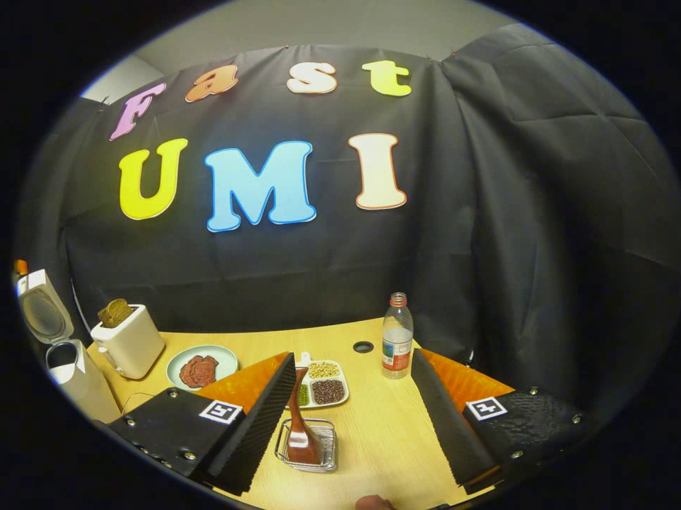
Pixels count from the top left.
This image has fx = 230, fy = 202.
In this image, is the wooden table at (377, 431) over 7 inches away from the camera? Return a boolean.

True

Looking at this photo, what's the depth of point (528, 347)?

16.9 inches

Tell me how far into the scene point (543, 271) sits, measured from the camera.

17.8 inches

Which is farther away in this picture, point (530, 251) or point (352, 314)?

Point (352, 314)

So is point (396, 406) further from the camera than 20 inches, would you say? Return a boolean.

False

